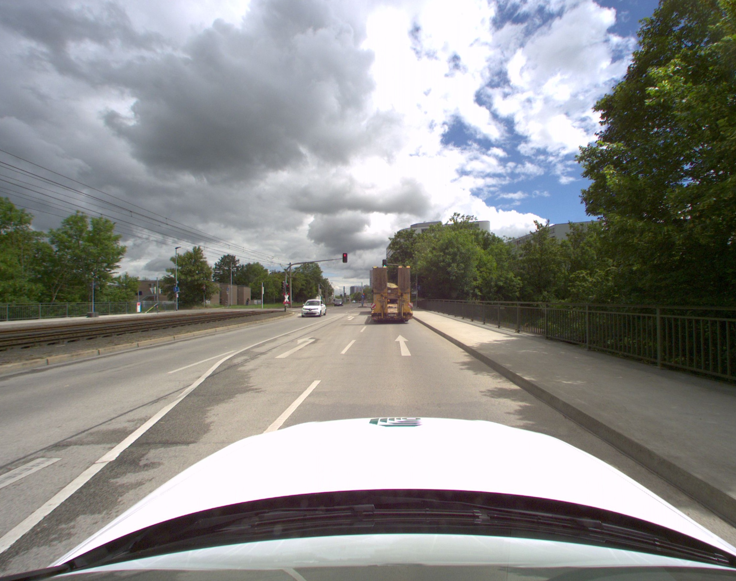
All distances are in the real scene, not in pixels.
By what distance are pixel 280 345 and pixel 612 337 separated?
9542mm

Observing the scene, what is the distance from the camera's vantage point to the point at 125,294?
37682mm

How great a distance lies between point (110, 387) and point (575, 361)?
9.00 metres

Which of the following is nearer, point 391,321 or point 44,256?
point 391,321

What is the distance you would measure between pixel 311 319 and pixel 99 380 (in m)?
18.0

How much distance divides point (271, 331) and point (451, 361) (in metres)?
11.0

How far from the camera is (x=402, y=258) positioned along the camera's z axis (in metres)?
53.3

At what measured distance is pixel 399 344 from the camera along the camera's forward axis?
10.4 m

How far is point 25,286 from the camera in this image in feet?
82.7

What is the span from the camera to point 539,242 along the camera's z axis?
36.8 m

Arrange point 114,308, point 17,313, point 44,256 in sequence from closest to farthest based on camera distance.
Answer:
1. point 17,313
2. point 44,256
3. point 114,308

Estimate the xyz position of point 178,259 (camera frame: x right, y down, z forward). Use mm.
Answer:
(-28593, -4612, 50335)

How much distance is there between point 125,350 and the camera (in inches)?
424

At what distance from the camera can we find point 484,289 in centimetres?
3579

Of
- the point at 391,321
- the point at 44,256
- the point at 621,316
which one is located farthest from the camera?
the point at 44,256

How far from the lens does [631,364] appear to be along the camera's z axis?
5856 millimetres

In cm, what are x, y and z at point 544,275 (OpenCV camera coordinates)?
(2279, -193, 3878)

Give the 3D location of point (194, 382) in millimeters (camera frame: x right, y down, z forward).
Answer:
(-3257, 1736, 6186)

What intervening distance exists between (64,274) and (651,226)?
4177 cm

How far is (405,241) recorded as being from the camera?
55.7 m

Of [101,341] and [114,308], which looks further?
[114,308]

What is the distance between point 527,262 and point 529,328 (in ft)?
99.8

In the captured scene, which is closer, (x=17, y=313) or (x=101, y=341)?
(x=101, y=341)
